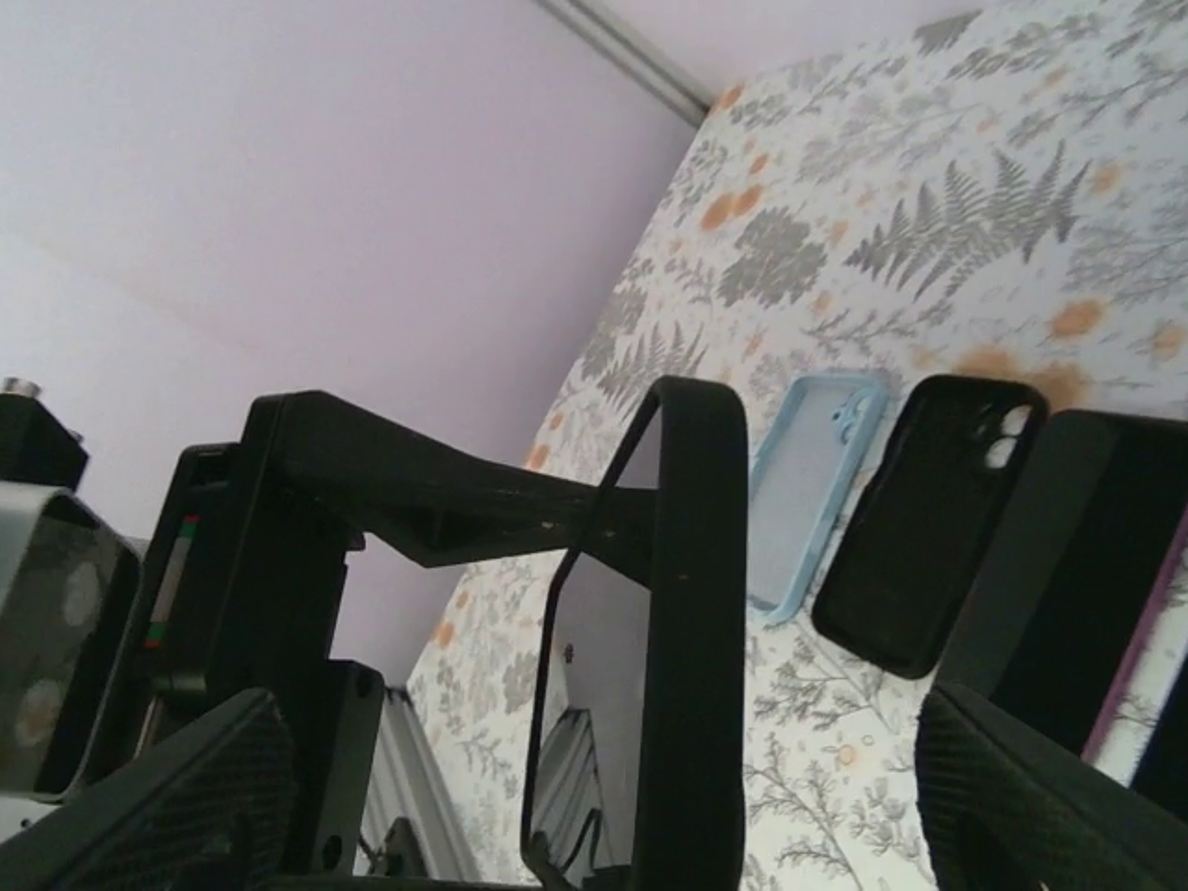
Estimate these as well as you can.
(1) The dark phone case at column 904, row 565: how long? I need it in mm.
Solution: 151 millimetres
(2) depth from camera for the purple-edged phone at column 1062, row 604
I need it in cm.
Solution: 32.2 centimetres
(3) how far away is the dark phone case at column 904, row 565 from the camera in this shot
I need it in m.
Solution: 0.393 metres
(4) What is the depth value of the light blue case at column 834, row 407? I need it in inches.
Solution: 19.1 inches
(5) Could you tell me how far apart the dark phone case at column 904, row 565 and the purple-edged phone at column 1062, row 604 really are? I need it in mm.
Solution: 81 millimetres
